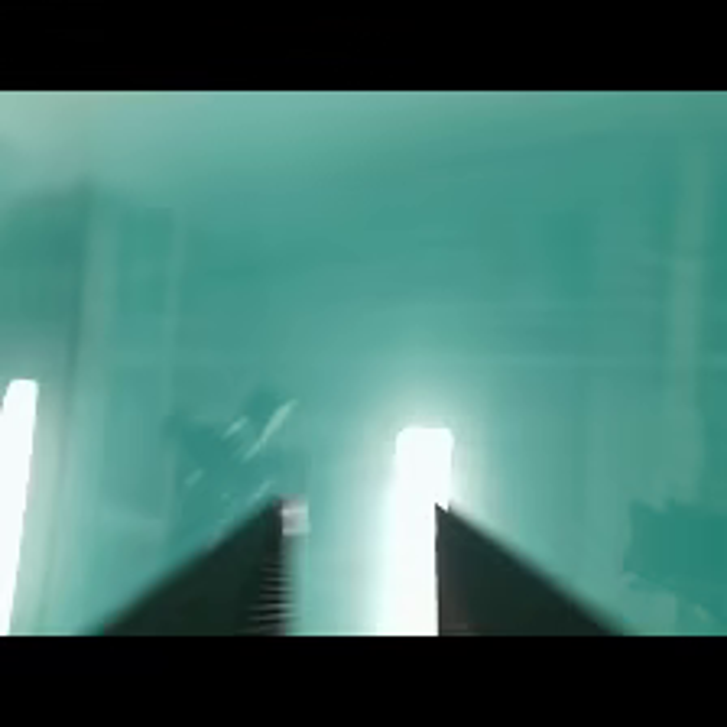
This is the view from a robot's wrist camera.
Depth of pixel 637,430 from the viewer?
Roughly 354 mm from the viewpoint.

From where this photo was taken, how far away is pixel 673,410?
It's roughly 348 mm from the lens.

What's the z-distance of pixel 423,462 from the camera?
That's 403 mm.

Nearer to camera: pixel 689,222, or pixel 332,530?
Pixel 689,222 sits closer.

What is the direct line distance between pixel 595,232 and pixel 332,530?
Approximately 211 mm.

